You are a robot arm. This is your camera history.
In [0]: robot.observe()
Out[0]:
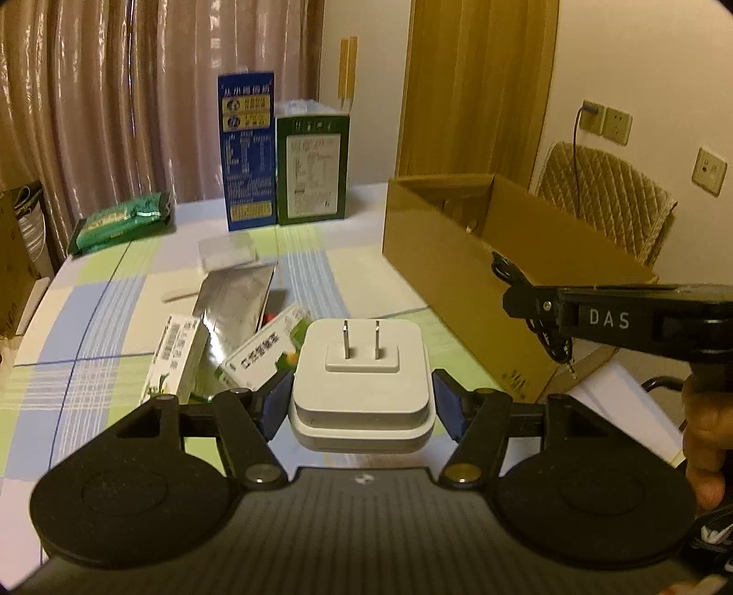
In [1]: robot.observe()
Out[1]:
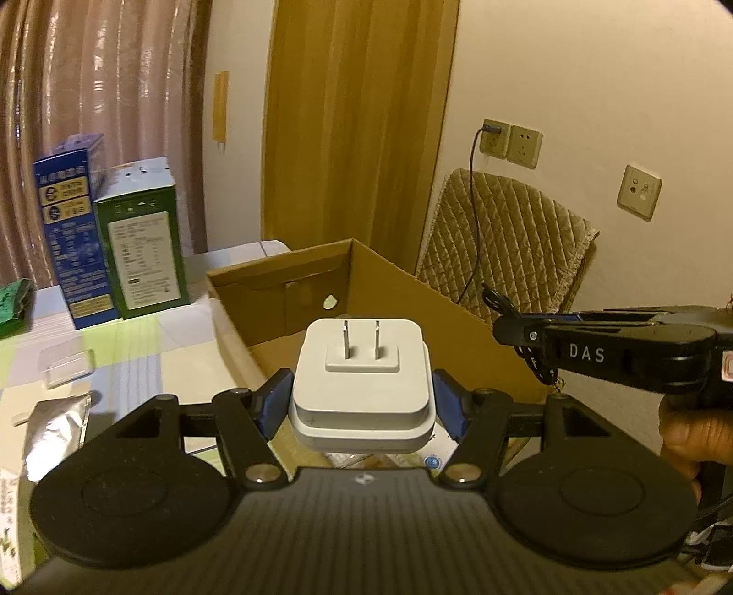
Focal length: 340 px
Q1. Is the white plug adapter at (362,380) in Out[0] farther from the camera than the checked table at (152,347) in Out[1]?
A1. no

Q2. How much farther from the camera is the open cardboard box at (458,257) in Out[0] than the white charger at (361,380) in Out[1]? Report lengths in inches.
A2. 8.9 inches

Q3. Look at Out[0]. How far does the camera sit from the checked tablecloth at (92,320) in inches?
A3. roughly 14.3 inches

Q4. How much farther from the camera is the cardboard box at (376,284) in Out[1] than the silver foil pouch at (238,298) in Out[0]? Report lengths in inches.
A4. 4.0 inches

